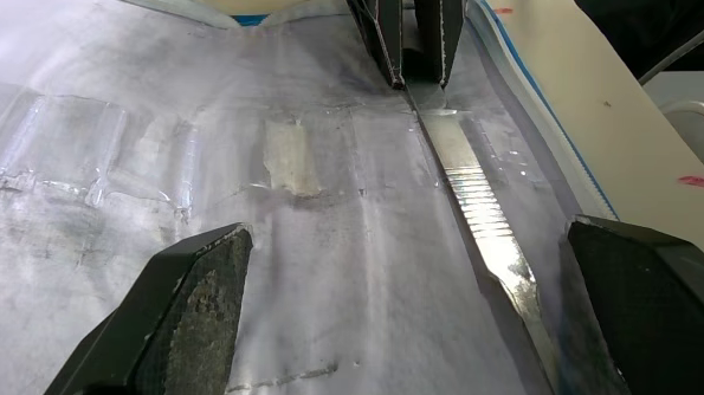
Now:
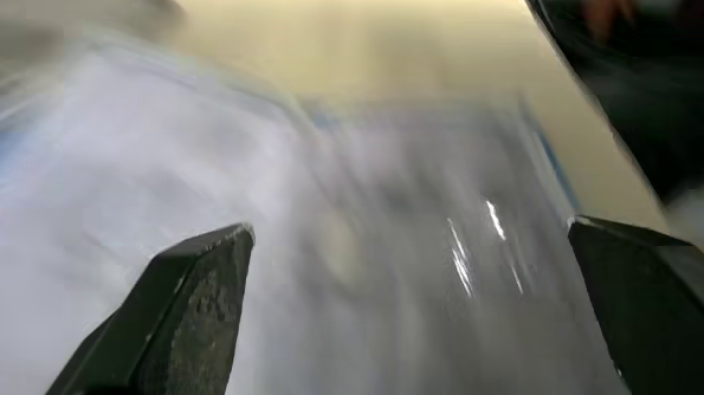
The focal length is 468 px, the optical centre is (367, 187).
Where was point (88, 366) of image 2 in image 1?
on the gripper
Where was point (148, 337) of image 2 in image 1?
on the gripper
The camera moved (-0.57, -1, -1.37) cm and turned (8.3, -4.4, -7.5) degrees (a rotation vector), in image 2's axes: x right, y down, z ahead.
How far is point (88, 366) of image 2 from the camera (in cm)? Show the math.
In image 1: it moves with the camera, so can't triangulate
Depth ≈ 5.4 cm
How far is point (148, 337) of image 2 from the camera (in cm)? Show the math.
In image 1: it moves with the camera, so can't triangulate
Depth ≈ 5.7 cm
